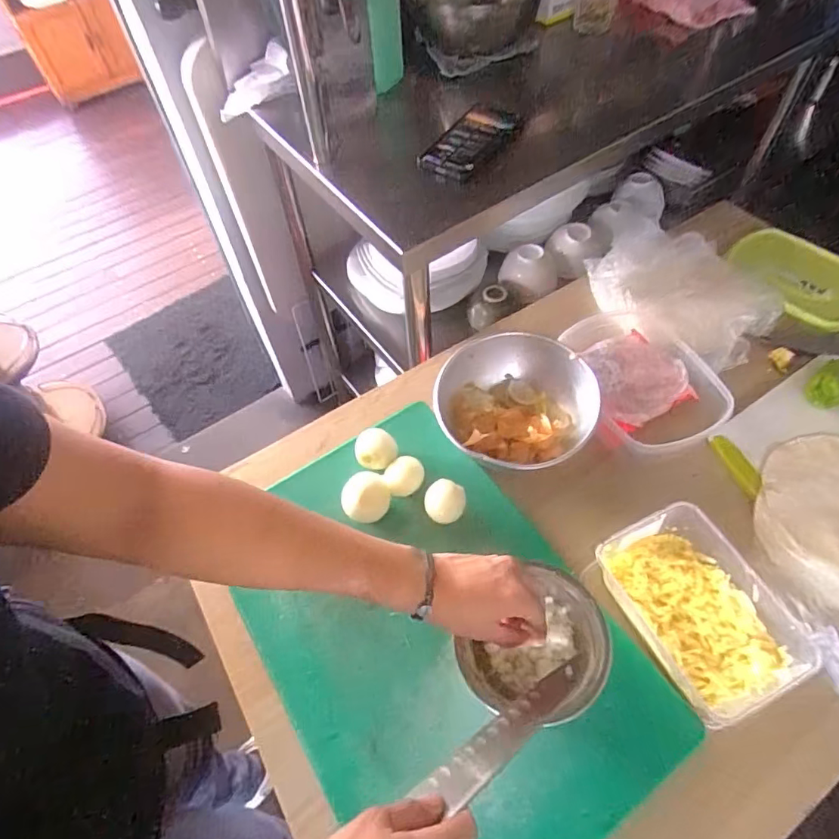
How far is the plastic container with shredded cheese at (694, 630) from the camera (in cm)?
49.8
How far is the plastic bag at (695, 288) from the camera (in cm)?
73.5
